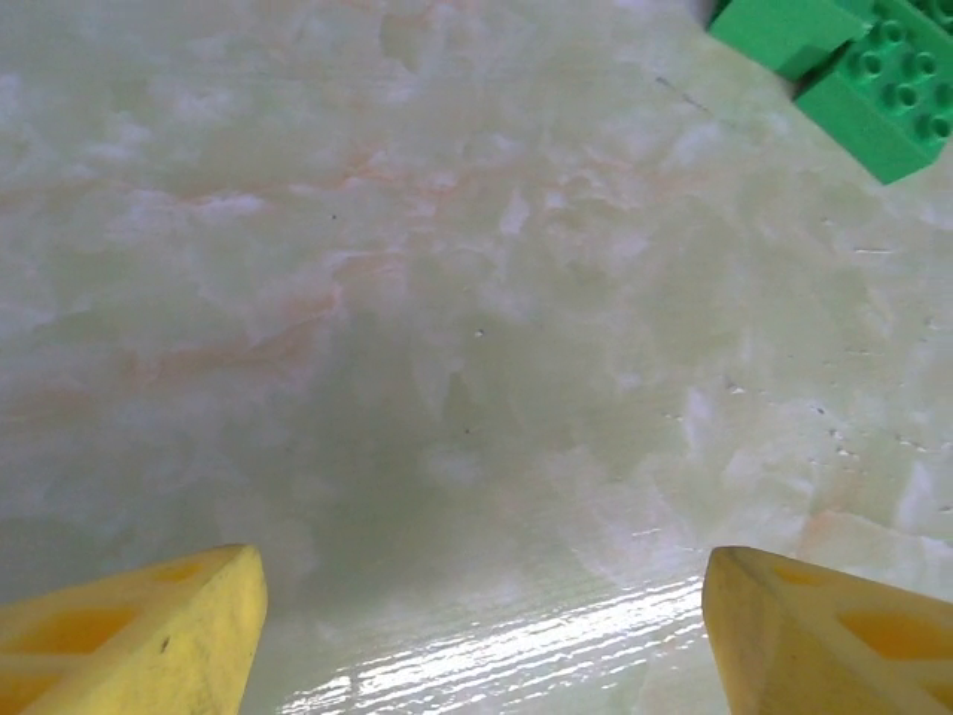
### How far apart sideways are the gripper tips and the green legos @ (x=856, y=67), and in what direction?
12.2 centimeters to the right

### Ignoring left-right and up-down, how far ahead of the fingers along the gripper's axis is the green legos @ (x=856, y=67)?
~14.8 centimeters

